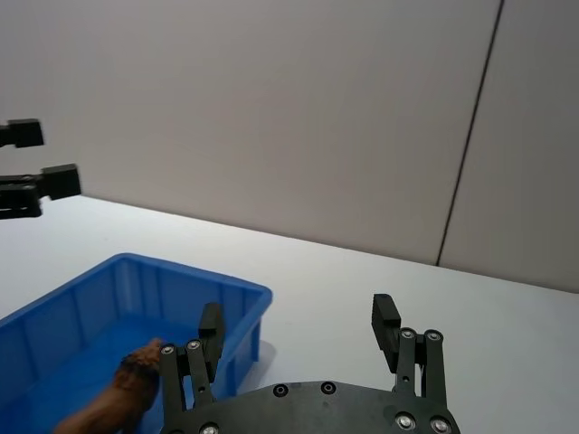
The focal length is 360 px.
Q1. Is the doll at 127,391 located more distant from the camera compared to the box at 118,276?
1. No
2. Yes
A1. 1

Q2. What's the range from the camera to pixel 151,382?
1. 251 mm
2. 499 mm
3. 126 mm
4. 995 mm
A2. 1

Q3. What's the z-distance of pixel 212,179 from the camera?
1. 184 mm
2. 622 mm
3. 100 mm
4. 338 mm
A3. 2

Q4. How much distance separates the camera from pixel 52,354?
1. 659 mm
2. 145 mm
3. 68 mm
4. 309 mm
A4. 4

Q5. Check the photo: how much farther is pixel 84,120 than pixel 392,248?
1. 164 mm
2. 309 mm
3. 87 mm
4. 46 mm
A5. 3

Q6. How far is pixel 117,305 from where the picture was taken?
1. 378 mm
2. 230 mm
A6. 1

